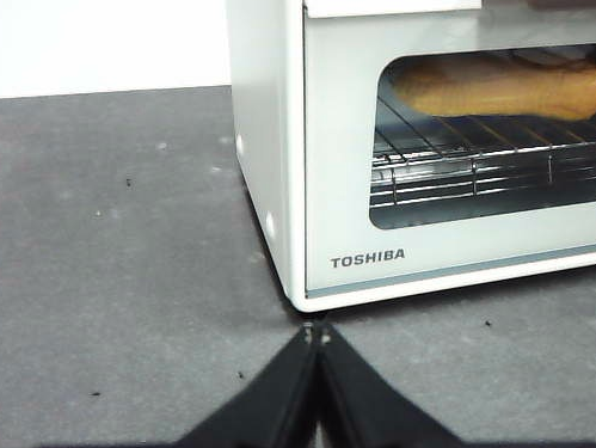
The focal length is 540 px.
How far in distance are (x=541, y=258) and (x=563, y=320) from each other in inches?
1.57

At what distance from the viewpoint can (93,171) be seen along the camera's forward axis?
496 mm

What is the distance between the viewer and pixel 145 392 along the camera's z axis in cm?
27.1

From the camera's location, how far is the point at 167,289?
1.126 ft

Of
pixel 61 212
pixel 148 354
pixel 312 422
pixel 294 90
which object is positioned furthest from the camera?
pixel 61 212

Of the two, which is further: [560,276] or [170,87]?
[170,87]

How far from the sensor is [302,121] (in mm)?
241

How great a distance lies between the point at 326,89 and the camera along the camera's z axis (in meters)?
0.236

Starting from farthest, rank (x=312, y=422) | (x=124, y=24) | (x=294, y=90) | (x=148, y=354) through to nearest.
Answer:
(x=124, y=24) → (x=148, y=354) → (x=294, y=90) → (x=312, y=422)

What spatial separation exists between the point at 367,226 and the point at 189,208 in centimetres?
20.0

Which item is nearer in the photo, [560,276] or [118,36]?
[560,276]

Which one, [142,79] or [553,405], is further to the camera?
[142,79]

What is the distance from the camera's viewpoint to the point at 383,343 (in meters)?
0.300

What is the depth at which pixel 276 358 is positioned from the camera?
108mm

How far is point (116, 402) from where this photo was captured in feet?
0.873

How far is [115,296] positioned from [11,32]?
18.57 inches

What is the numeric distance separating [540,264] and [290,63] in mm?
190

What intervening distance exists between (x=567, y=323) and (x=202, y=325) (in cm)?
21.3

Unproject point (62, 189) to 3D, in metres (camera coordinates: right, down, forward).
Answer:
(-0.197, -0.029, 0.465)

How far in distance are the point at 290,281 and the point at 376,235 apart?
0.166 ft

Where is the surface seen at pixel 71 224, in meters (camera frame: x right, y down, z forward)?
(-0.170, 0.000, 0.415)

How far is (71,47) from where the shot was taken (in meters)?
0.674

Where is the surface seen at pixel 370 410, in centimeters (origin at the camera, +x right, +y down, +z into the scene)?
(1.2, 3.0, 8.6)
